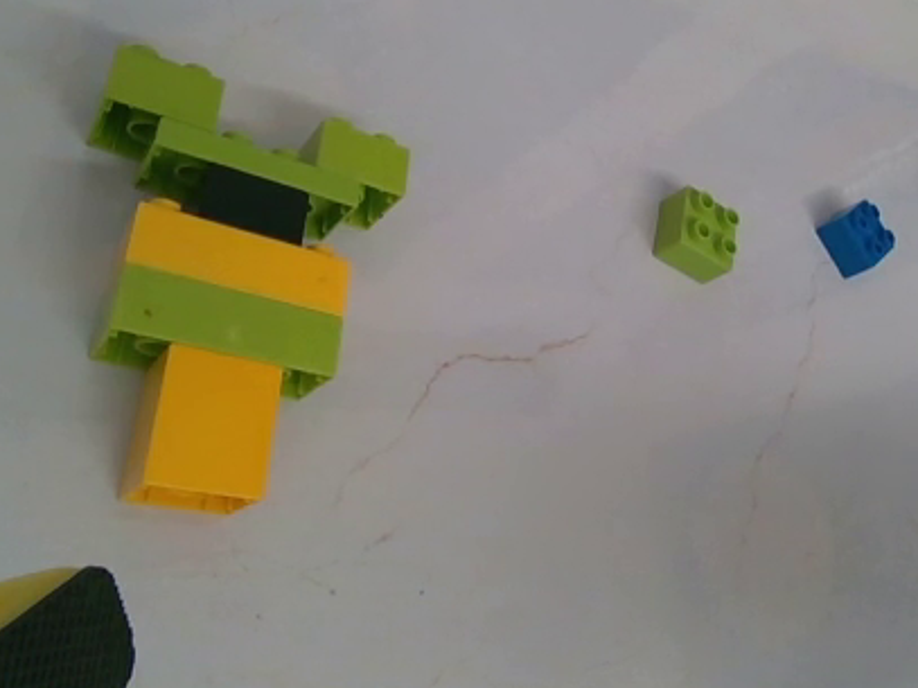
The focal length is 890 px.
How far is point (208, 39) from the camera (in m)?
0.308
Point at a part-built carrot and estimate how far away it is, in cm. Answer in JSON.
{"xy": [226, 307], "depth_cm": 24.5}
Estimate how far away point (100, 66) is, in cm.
28.3
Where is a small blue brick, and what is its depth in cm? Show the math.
Pixel: (855, 237)
Edge pixels: (840, 210), (874, 266)
Span in the image = √((874 − 840)² + (266 − 210)²) = 66 px
True span ≈ 3.5 cm
Depth = focal length × true span ÷ span in the image = 890 × 3.5 ÷ 66 = 47.2 cm
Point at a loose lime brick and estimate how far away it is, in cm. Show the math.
Pixel: (695, 233)
Edge pixels: (691, 279), (702, 189)
Span in the image = √((702 − 691)² + (279 − 189)²) = 91 px
True span ≈ 4.1 cm
Depth = focal length × true span ÷ span in the image = 890 × 4.1 ÷ 91 = 40.1 cm
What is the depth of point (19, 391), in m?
0.239
